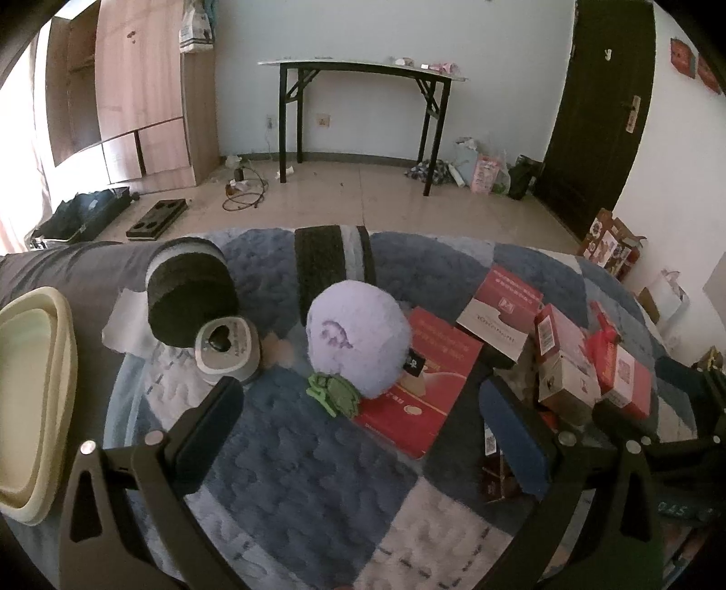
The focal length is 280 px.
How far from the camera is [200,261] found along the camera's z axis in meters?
0.171

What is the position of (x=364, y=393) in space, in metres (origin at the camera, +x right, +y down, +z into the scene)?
(0.003, 0.055, 0.154)

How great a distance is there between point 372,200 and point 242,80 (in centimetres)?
127.5

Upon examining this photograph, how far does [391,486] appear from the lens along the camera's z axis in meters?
0.147

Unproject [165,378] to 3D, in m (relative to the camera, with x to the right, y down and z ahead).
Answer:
(-0.157, 0.065, 0.180)

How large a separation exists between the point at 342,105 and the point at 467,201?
108.0 centimetres

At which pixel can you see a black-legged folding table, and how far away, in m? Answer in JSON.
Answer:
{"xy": [363, 68], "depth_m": 1.137}

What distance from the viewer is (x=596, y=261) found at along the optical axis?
39.35 inches

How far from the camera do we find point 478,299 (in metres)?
0.226

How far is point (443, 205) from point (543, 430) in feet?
5.569

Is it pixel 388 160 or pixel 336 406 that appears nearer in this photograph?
pixel 336 406

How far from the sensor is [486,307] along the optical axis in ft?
0.724

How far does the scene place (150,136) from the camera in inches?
43.89

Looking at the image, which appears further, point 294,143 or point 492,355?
point 294,143

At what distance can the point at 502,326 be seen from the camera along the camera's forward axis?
0.207m

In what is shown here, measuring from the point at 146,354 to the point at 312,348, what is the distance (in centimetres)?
16.4

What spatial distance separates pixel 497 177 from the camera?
5.885 feet

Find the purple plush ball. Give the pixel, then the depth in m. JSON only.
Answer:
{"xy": [359, 336], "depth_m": 0.148}

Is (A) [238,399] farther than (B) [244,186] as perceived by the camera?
No
